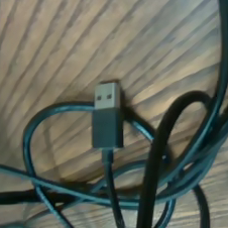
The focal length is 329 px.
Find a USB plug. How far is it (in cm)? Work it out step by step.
Pixel: (109, 115)
Endpoints: (107, 82), (107, 148)
Size in pixels = 148 - 82 = 66 px
Physical size: about 3.1 cm
Distance from the camera = focal length * physical size / size in pixels = 329 * 3.1 / 66 = 15.5 cm
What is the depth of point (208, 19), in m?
0.114
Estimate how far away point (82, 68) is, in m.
0.155
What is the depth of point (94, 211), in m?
0.233
